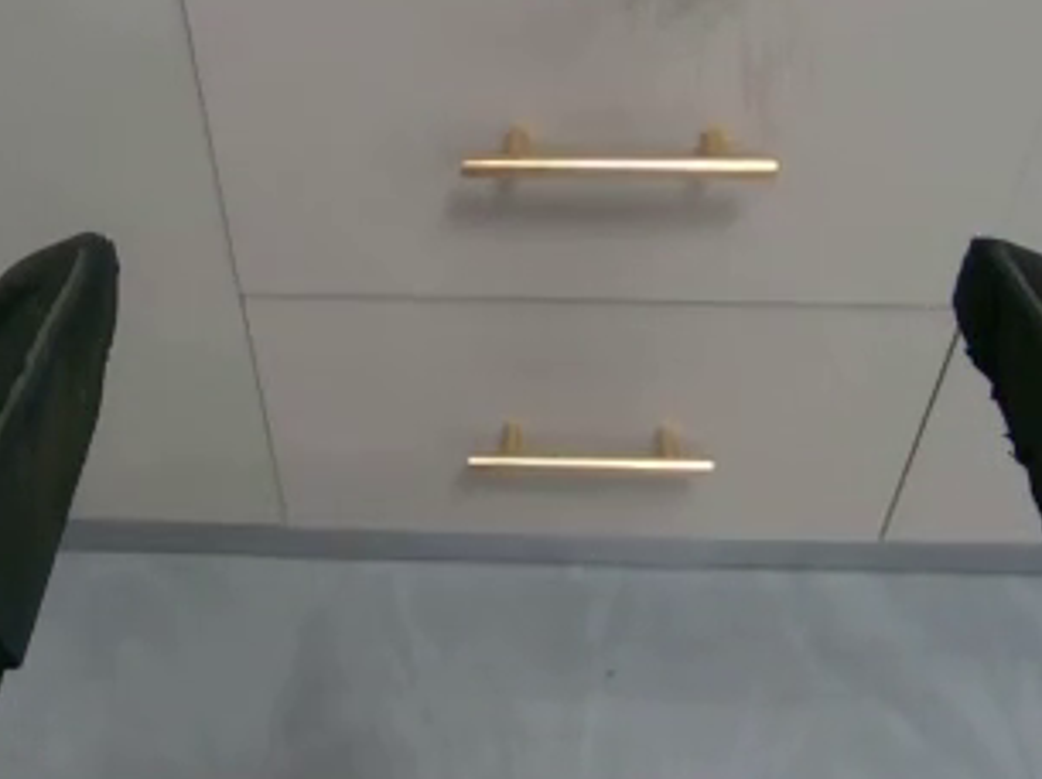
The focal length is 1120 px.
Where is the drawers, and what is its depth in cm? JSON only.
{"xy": [640, 87], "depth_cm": 53.0}
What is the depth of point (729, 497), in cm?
74.1
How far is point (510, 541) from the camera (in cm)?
85.7
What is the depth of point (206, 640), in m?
0.811
